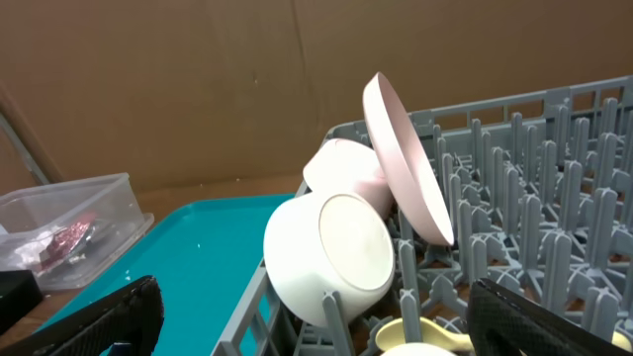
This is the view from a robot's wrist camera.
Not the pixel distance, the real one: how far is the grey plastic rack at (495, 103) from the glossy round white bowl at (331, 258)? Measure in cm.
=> Approximately 38.8cm
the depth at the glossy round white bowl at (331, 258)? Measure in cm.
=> Approximately 23.3cm
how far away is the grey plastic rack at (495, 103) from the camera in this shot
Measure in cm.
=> Approximately 47.2cm
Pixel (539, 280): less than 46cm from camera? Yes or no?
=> Yes
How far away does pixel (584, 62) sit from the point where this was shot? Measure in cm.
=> Approximately 47.0cm
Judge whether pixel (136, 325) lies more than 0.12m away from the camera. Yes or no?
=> No
